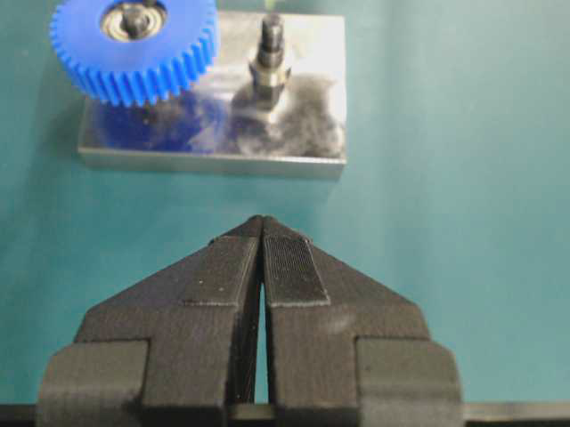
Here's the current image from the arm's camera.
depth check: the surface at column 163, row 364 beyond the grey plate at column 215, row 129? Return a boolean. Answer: false
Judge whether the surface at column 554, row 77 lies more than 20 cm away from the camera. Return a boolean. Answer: true
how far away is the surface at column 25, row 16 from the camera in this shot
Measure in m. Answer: 0.323 m
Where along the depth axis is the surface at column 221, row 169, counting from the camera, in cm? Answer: 28.8 cm
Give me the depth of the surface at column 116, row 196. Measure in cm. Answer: 28.8 cm
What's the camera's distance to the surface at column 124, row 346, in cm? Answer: 7.9 cm
